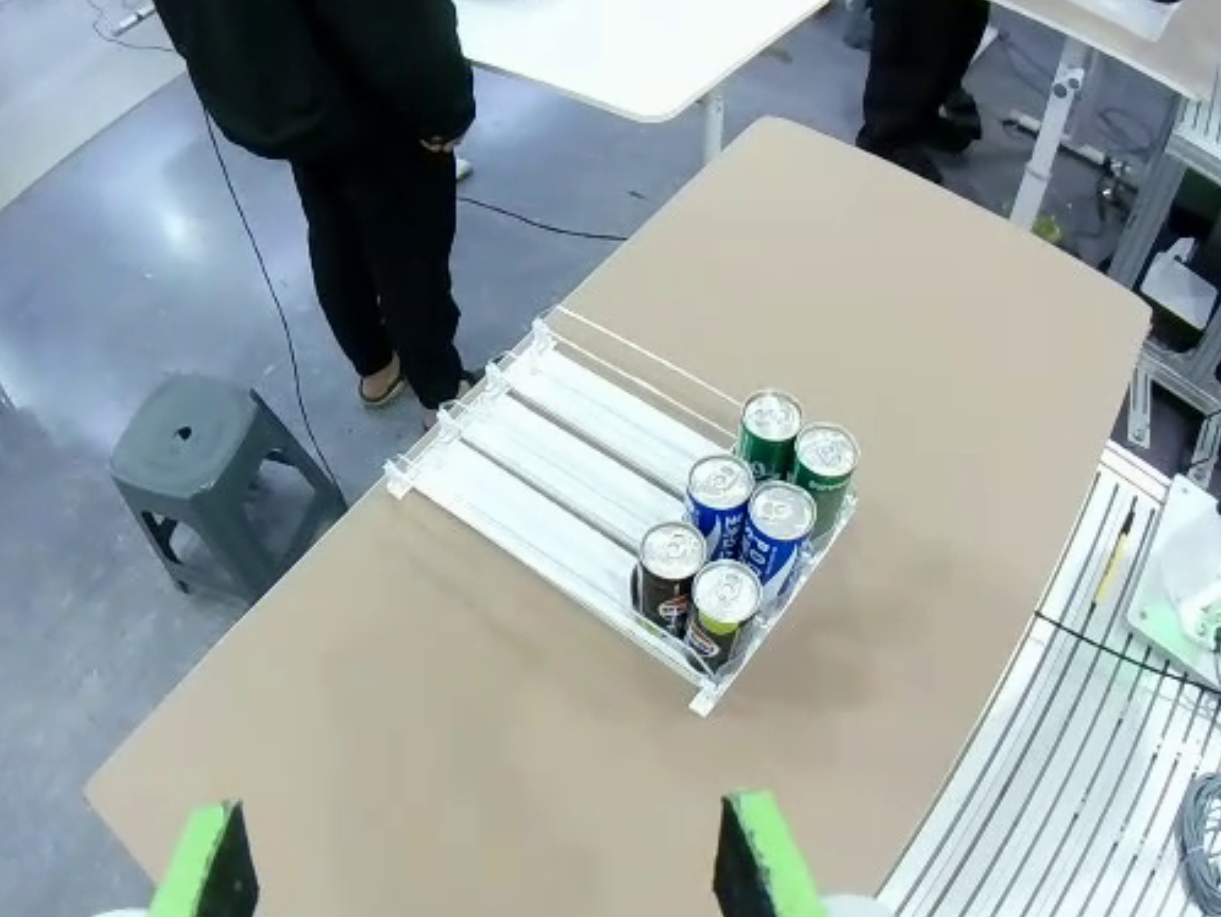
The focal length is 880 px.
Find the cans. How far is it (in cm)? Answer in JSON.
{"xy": [758, 528], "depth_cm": 63.4}
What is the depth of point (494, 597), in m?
0.795
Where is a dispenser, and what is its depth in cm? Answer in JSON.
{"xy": [521, 447], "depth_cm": 86.7}
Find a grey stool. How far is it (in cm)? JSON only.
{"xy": [209, 459], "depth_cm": 152.2}
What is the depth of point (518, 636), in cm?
77.3
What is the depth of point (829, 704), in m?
0.702
